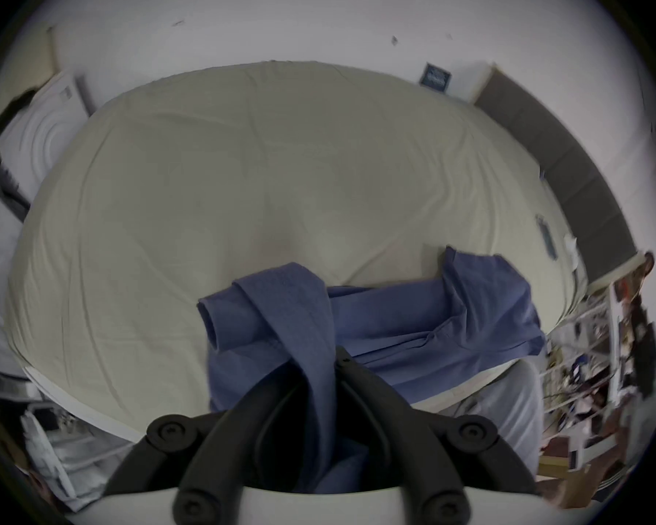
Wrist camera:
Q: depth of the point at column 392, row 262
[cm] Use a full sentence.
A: The point at column 392, row 262 lies at roughly 23.9 cm from the camera.
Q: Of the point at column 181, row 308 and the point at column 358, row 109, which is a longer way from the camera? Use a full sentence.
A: Of the pair the point at column 181, row 308 and the point at column 358, row 109, the one farther out is the point at column 358, row 109.
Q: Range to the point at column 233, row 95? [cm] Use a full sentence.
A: The distance between the lens and the point at column 233, row 95 is 36.9 cm.
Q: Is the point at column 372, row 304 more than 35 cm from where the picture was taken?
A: No.
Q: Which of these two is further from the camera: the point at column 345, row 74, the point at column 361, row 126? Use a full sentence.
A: Depth comparison of the point at column 345, row 74 and the point at column 361, row 126: the farther is the point at column 345, row 74.
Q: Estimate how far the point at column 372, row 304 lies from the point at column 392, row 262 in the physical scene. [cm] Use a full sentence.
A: The actual distance between the point at column 392, row 262 and the point at column 372, row 304 is close to 6.2 cm.
